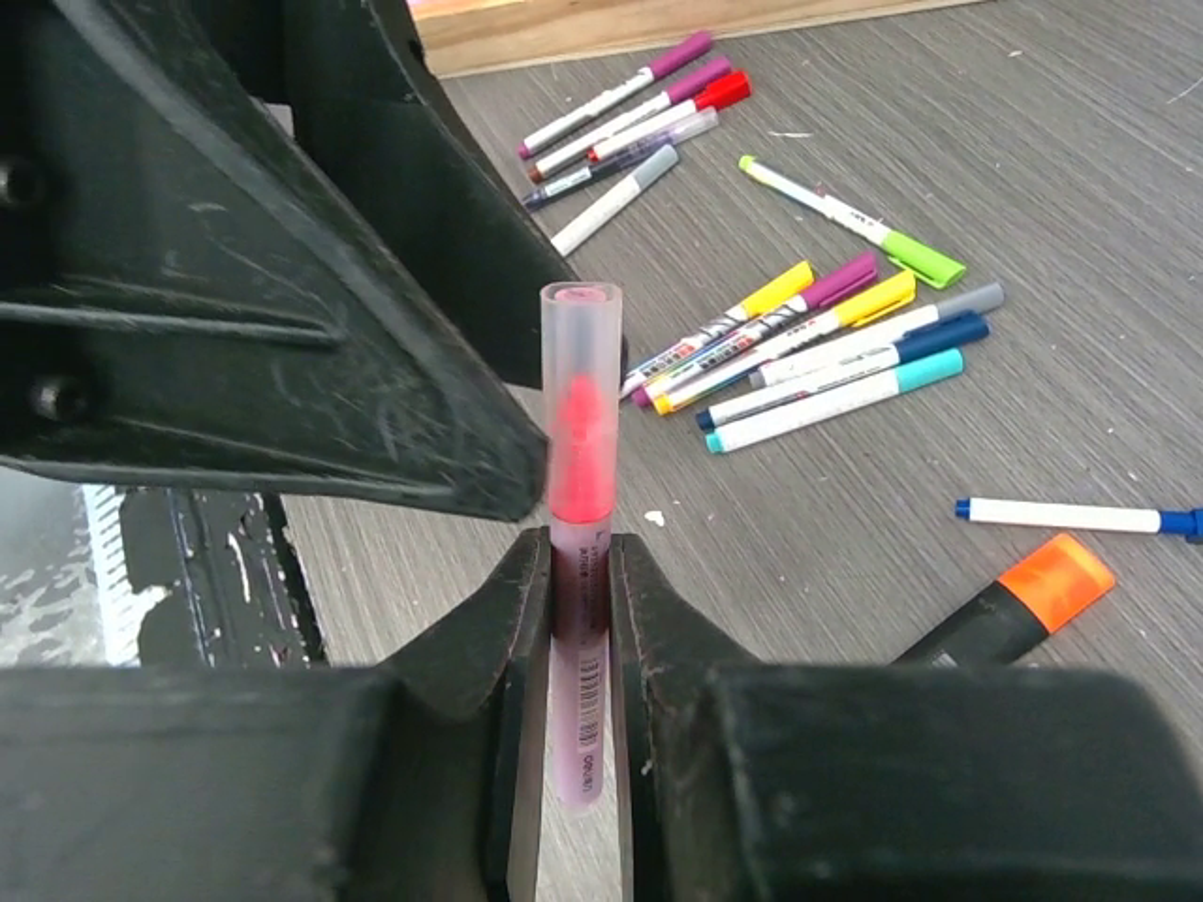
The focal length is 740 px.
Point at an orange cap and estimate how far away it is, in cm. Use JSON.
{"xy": [1059, 581], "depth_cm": 28.5}
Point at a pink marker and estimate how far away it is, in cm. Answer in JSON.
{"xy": [696, 46], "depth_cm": 46.6}
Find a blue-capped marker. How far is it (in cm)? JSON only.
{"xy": [963, 329], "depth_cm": 34.1}
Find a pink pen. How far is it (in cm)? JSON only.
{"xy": [583, 311], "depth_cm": 11.2}
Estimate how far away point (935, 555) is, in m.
0.318
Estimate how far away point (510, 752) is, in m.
0.073
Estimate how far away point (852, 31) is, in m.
0.442
